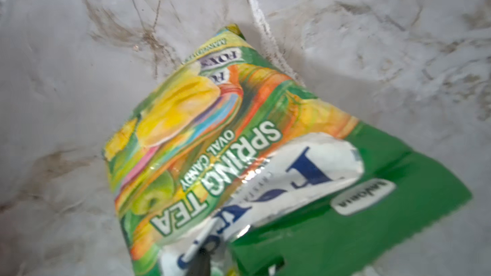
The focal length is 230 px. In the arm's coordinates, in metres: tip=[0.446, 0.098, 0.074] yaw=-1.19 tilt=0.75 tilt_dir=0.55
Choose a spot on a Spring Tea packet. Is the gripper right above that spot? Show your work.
Spring Tea packet: at (249, 173)
Going straight down, the gripper lands at: (240, 259)
Offset right in the picture ≈ 0.005 m
Offset up in the picture ≈ 0.032 m
Picture right, in the arm's axes = (cos(yaw), sin(yaw)) = (cos(-1.19), sin(-1.19)) = (0.372, -0.928)
Picture up, in the arm's axes = (-sin(yaw), cos(yaw)) = (0.928, 0.372)
Move = offset right · picture right + offset up · picture up = 0.005 · (0.372, -0.928) + 0.032 · (0.928, 0.372) = (0.032, 0.007) m
Target = tip + move = (0.446, 0.098) + (0.032, 0.007) = (0.478, 0.105) m
Length of the move = √(0.032² + 0.007²) = 0.033 m
Lined up (within 0.02 m)? 0.033 ≥ 0.02, so no
